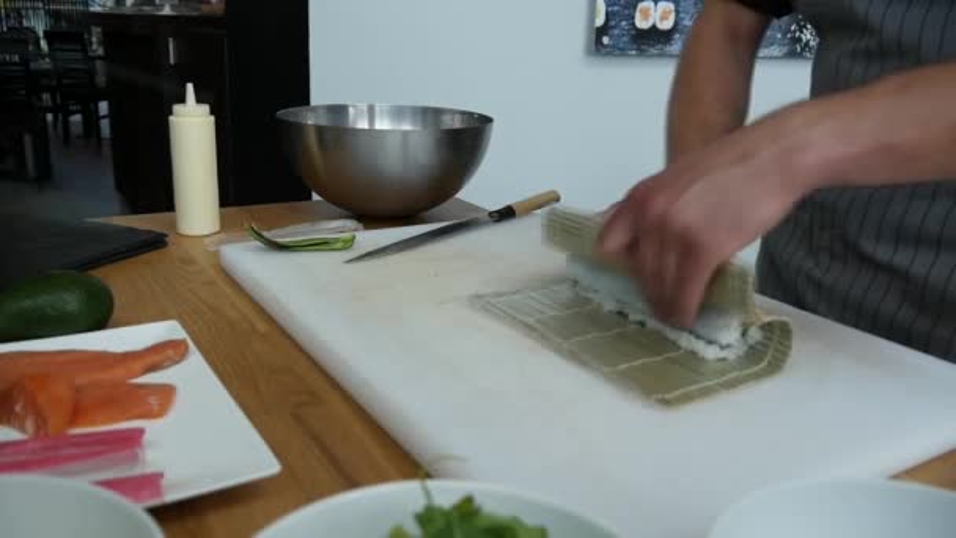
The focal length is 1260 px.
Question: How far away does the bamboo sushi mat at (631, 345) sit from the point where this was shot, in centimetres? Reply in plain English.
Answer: Depth: 110.0cm.

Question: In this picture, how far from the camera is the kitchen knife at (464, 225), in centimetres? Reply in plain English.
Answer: The camera is 142.6cm from the kitchen knife at (464, 225).

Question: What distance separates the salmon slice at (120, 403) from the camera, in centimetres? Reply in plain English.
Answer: 96.9cm.

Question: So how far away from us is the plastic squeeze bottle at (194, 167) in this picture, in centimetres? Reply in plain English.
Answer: The camera is 142.8cm from the plastic squeeze bottle at (194, 167).

